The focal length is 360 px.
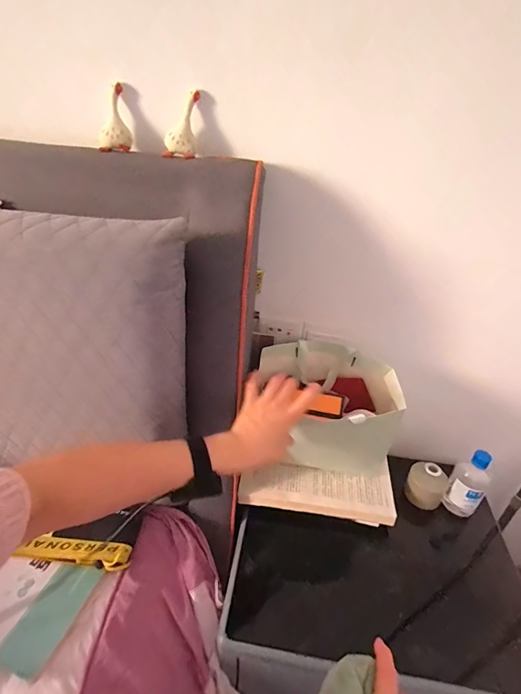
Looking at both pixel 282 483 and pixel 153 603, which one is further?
pixel 282 483

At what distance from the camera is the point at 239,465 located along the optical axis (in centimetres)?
47.0

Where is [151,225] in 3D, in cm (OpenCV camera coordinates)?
(-13.1, -14.5, 43.1)

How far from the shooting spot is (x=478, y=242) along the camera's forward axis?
619 mm

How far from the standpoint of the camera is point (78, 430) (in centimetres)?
54.3

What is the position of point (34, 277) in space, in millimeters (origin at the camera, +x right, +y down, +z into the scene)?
(-267, -82, 429)

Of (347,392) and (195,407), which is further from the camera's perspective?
(347,392)

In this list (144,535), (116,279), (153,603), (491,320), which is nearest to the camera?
(116,279)

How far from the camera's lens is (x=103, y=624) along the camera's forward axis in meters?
0.489

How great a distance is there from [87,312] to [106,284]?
0.140 feet

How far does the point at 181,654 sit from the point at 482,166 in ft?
2.830

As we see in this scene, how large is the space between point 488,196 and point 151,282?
555 millimetres

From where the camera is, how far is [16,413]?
547mm

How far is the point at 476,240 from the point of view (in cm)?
61.9

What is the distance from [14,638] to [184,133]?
690 mm

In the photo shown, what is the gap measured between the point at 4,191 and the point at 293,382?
57.7 cm

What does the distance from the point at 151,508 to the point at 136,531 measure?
4.0 cm

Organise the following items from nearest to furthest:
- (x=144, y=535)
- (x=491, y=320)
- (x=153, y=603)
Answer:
(x=153, y=603)
(x=144, y=535)
(x=491, y=320)

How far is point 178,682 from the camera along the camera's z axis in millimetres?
499

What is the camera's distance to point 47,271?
16.83 inches

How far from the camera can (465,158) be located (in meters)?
0.575

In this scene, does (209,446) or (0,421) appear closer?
(209,446)

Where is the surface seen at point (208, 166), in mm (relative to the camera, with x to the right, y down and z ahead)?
(-76, -263, 524)
